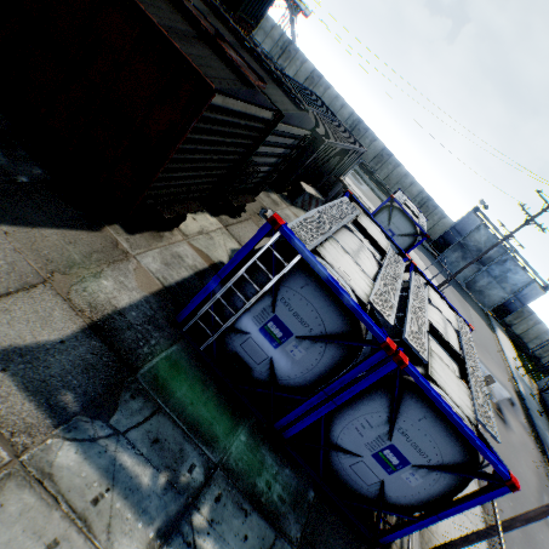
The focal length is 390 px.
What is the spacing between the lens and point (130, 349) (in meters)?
6.51

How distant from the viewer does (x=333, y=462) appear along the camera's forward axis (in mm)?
7264

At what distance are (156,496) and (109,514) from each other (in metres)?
0.66

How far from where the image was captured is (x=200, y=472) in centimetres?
586

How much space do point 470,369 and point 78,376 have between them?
8.15 meters

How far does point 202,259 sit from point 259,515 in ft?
19.1

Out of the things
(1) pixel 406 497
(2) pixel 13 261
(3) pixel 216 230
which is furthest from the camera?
(3) pixel 216 230

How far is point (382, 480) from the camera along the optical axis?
6836 millimetres

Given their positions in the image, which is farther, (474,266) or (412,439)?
(474,266)

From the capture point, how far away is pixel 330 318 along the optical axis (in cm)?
653

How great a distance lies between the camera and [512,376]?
28.5 metres

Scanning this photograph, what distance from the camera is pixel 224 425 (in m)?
6.76

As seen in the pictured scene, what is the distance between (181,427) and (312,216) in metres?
4.61

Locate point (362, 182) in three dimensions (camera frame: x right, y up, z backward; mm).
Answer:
(8953, 9157, -39131)

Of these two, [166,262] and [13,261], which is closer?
[13,261]

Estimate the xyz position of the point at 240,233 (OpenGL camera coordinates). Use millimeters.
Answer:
(-1030, 1250, -12188)

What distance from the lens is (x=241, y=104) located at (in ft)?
26.2

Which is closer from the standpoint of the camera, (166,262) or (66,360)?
(66,360)

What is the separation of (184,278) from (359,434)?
16.2ft

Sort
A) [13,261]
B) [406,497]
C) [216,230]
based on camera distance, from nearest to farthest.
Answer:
[13,261]
[406,497]
[216,230]

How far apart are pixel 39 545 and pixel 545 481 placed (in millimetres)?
22192

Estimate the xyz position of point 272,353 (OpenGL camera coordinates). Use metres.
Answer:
(-0.03, -1.44, -6.96)

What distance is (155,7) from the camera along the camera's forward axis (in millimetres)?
7240
